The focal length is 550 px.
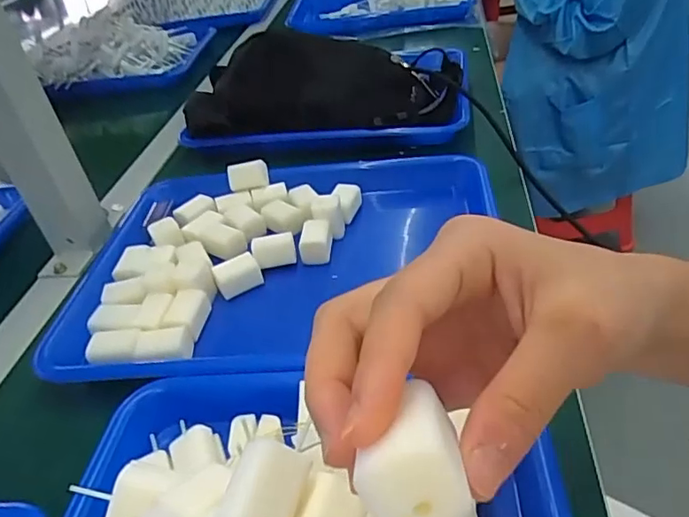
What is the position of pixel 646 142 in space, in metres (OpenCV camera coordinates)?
(0.715, -0.275, 1.280)

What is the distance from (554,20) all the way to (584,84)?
15.6 cm

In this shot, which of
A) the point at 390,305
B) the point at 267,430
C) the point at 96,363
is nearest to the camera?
the point at 390,305

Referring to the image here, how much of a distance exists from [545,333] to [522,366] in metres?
0.01

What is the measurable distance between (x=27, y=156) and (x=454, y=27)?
69.1 cm

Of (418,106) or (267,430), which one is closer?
(267,430)

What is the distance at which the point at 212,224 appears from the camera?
0.49m

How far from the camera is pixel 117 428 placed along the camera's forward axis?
13.14 inches

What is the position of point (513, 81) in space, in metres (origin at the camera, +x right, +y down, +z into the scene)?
(0.382, -0.402, 1.232)

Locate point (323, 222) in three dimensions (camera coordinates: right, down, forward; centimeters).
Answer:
(-1.7, -3.0, 46.7)

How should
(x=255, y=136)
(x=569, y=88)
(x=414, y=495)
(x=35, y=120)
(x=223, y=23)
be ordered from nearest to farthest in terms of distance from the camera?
1. (x=414, y=495)
2. (x=35, y=120)
3. (x=255, y=136)
4. (x=223, y=23)
5. (x=569, y=88)

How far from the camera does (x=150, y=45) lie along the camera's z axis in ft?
3.02

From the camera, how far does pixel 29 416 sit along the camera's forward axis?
37.6cm

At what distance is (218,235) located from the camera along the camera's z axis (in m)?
0.48

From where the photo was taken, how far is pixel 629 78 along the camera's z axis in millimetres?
1161

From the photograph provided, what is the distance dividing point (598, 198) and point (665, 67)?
12.83 inches

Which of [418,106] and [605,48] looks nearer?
[418,106]

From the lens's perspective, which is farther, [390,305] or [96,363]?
[96,363]

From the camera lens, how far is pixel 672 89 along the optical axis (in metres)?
1.24

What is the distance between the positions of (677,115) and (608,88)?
230 millimetres

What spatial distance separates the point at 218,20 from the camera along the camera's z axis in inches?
40.42

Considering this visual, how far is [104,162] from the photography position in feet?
3.34

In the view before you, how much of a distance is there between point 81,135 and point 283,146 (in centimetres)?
52.4
